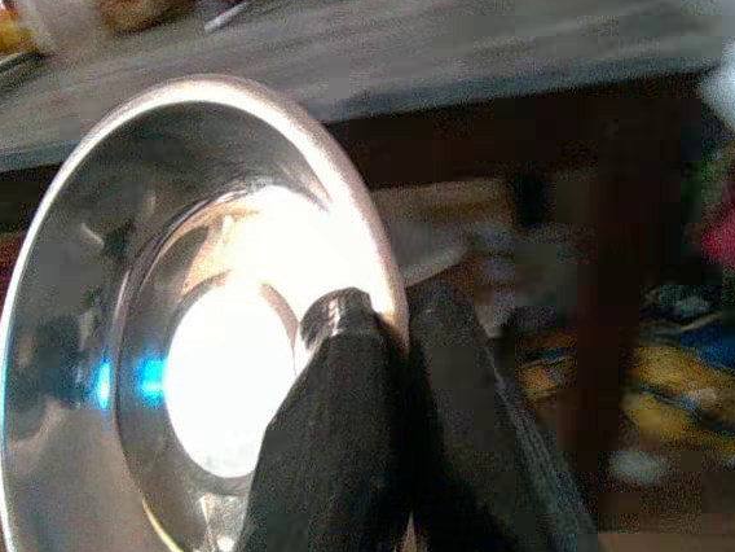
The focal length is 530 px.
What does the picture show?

Two dark gripper fingers are at the rim of a shiny metal bowl, with a blurry, cluttered background behind it.

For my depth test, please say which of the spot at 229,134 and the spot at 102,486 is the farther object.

Farther: the spot at 102,486

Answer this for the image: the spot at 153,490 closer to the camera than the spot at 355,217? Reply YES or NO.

NO

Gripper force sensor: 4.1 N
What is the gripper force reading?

The gripper force reading is 4.1 N.

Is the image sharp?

No, it is grainy and blurry, with some overexposed glare.

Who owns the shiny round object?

I can't tell from the photo who owns it.

